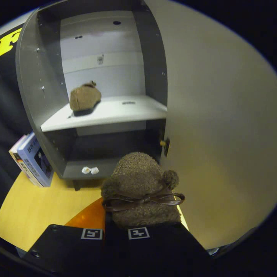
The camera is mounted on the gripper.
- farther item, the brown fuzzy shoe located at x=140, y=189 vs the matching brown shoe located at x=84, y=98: The matching brown shoe.
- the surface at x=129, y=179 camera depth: 0.12 m.
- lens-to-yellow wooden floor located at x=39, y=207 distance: 0.31 m.
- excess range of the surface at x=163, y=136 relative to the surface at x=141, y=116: 0.05 m.
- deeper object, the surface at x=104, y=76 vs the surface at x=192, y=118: The surface at x=104, y=76.
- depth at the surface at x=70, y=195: 0.41 m.
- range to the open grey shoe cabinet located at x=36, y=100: 0.24 m.
